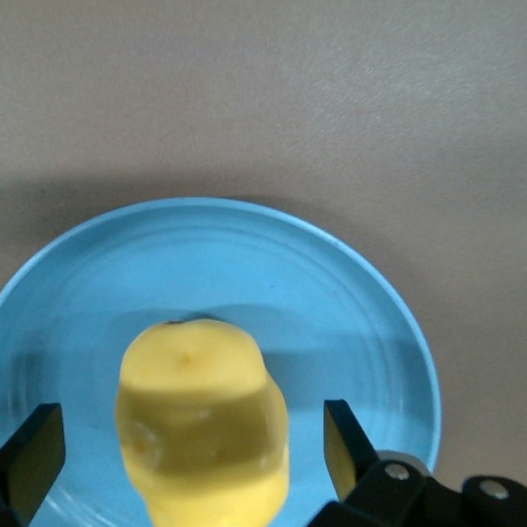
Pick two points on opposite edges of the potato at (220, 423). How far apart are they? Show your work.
Actual size ≈ 6.0 cm
Opposite edges: (116, 423), (288, 423)
Apparent size = 288 - 116 = 172 px
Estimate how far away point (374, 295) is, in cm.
17.0
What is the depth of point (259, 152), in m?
0.178
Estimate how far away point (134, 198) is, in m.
0.184
